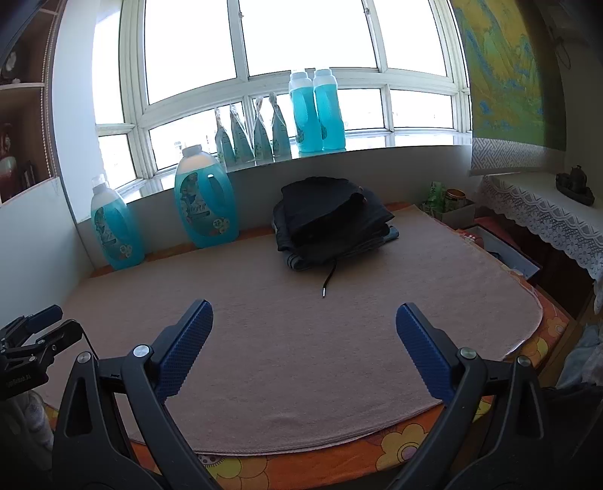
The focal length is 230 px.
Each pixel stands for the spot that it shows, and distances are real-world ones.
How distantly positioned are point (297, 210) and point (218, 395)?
374 millimetres

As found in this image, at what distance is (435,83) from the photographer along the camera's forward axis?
119.4cm

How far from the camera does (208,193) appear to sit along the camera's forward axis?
1.816 feet

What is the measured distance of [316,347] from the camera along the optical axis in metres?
0.28

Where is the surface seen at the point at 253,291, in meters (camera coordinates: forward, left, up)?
(0.405, 0.088, -0.095)

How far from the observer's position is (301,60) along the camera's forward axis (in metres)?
1.10

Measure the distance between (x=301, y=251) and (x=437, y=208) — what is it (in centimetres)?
51.2

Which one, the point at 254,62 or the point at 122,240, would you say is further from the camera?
the point at 254,62

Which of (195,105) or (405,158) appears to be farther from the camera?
(195,105)

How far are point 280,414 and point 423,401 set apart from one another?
6.16 inches

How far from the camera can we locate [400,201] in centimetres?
72.3

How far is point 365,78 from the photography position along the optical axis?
45.57 inches

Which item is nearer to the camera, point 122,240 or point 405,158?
point 122,240

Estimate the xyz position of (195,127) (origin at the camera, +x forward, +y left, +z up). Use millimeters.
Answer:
(1168, 642, 666)

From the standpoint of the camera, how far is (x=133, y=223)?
0.58m

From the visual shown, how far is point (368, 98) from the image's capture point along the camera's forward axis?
50.12 inches

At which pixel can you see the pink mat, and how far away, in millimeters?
[302,358], 267 millimeters

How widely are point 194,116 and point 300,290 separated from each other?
127.7 cm
